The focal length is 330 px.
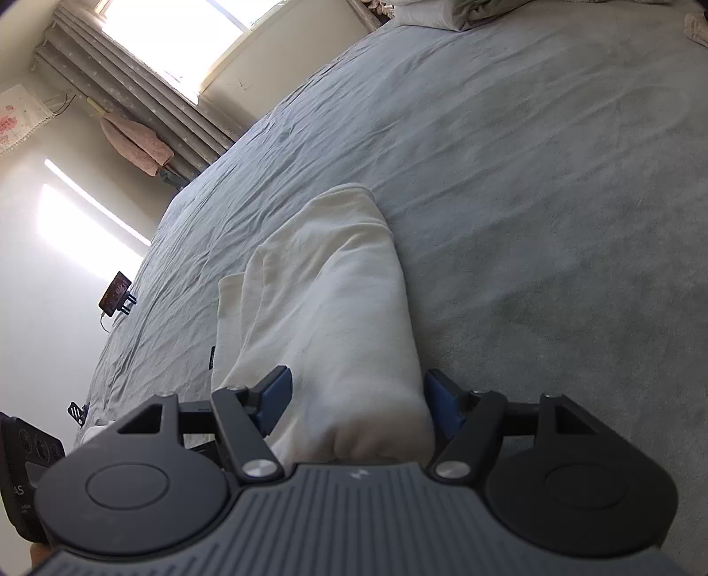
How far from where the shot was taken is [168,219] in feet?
4.471

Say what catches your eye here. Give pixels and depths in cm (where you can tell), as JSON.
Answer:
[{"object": "curtained window", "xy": [177, 39]}, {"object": "stand", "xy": [116, 294], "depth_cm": 95.1}]

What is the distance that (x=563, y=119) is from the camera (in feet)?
0.623

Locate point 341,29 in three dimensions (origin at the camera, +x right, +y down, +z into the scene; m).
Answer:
(-0.106, -1.801, 1.712)

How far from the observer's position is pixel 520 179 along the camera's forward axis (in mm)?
192

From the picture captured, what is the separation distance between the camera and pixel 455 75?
0.335 m

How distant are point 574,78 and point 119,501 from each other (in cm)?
37.0

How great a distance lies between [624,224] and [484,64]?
303 millimetres

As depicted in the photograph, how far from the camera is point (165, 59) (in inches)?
66.82

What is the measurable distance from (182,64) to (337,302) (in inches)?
107.42

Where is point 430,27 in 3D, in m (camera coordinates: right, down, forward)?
(0.176, -0.643, 0.586)

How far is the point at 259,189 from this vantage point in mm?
560

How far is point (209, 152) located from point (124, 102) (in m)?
0.885

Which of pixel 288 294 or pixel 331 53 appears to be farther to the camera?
pixel 331 53

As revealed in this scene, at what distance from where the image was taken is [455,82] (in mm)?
324

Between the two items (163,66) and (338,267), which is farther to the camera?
(163,66)

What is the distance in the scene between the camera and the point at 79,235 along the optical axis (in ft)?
5.132
